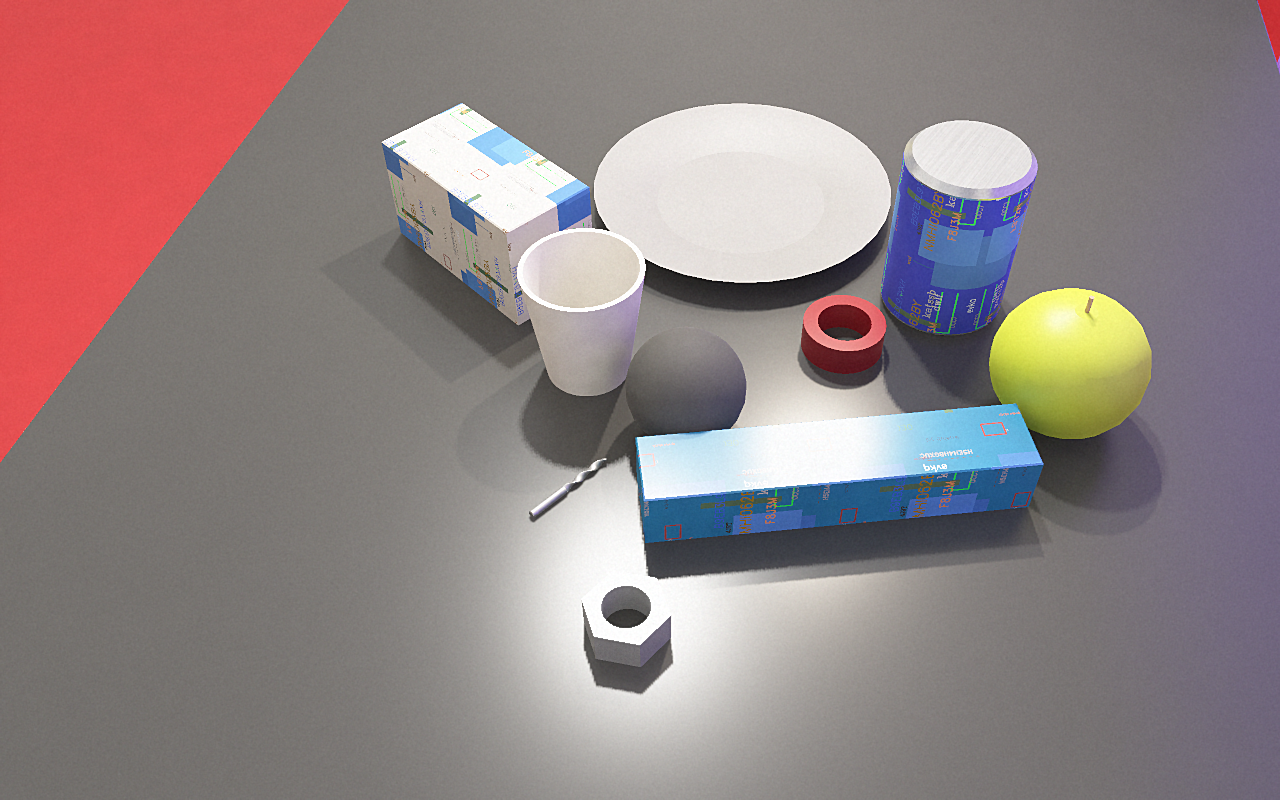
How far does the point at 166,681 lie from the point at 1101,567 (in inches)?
18.40

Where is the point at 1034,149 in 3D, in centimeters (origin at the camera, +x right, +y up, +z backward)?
(28.6, 18.1, -84.6)

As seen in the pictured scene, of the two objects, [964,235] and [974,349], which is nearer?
[964,235]

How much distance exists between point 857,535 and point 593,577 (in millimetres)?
140

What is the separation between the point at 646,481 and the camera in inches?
23.38

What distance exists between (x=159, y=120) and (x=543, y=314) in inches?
73.36

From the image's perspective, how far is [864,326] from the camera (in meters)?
0.710

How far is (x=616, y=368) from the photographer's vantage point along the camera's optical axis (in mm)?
675

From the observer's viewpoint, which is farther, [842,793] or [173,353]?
[173,353]

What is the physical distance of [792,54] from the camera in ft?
3.092

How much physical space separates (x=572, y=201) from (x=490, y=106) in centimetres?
23.8

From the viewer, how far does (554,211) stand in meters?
0.694

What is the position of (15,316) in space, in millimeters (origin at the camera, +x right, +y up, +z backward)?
(-985, 132, -1843)

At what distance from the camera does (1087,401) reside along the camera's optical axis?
23.87 inches

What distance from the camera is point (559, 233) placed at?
0.669 metres

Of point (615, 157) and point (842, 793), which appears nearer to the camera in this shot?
point (842, 793)

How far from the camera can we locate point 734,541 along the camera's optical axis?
0.612 metres
